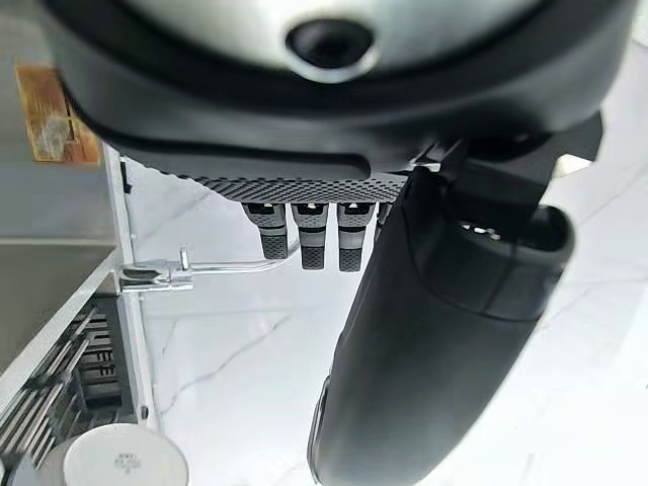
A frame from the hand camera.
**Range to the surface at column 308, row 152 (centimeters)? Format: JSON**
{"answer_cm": 6.4}

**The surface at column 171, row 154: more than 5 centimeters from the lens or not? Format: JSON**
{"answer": true}

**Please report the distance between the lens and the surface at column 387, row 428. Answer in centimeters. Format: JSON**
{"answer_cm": 7.7}

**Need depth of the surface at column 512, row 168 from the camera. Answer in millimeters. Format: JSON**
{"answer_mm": 55}

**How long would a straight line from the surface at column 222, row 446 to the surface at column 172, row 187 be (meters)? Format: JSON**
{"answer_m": 0.522}

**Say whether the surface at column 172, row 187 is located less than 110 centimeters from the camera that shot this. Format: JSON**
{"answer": true}

